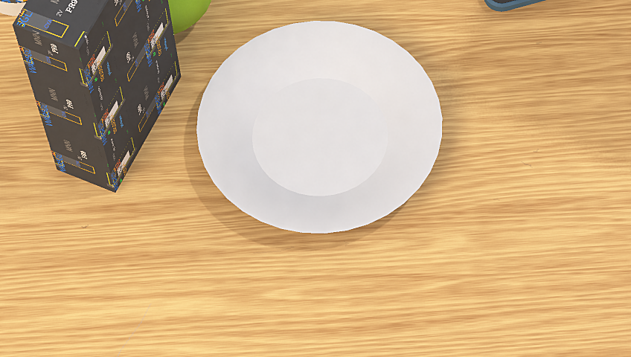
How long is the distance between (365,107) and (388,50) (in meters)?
0.038

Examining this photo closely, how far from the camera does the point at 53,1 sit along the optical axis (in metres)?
1.023

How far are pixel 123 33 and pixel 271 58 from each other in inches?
5.53

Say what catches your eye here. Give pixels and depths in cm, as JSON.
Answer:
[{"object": "box", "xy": [98, 79], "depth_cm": 105.3}]

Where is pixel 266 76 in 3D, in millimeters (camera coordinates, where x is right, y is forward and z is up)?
(-31, 1176, 63)

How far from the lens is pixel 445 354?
3.590 ft

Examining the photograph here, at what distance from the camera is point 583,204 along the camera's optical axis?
113.8cm

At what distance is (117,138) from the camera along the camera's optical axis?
3.670ft

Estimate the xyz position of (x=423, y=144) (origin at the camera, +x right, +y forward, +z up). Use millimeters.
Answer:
(65, 1143, 20)

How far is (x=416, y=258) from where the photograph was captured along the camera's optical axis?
112.4cm

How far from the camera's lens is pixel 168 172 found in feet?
3.795

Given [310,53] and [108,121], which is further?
[310,53]

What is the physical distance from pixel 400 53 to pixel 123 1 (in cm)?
20.2

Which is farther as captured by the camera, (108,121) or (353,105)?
(353,105)

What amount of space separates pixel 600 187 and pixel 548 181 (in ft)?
0.104

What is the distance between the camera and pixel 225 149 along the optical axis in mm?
1149

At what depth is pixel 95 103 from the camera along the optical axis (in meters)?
1.062
